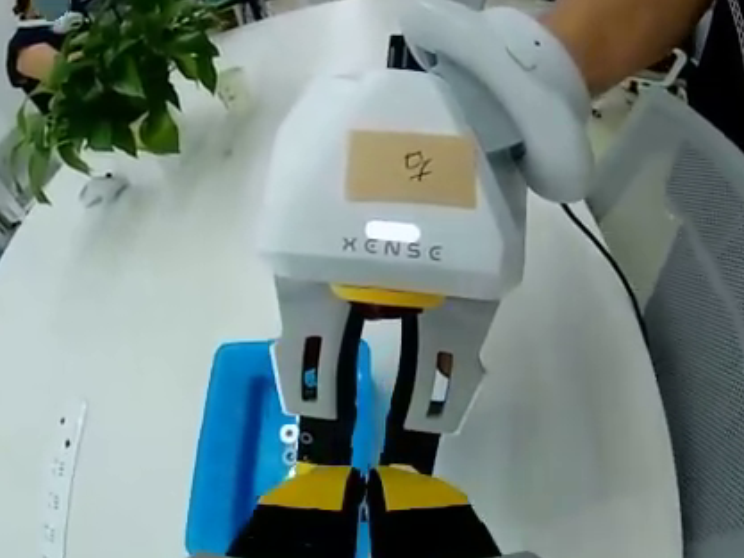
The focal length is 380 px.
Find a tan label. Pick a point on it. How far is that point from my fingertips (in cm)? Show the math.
Where the fingertips would meet: at (372, 474), depth ≈ 11.6 cm
Tan label: at (391, 166), depth ≈ 7.1 cm
Forward = object depth - fingertip depth = 7.1 - 11.6 = -4.5 cm
Right of the fingertips ≈ 0.2 cm
Down from the fingertips ≈ -8.4 cm
Distance = √(forward² + right² + down²) = √((-4.5)² + 0.2² + (-8.4)²) = 9.5 cm
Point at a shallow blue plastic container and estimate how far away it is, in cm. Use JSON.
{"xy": [243, 460], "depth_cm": 27.1}
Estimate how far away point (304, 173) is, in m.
0.074
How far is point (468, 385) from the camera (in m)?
0.140
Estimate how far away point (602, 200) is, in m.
0.356
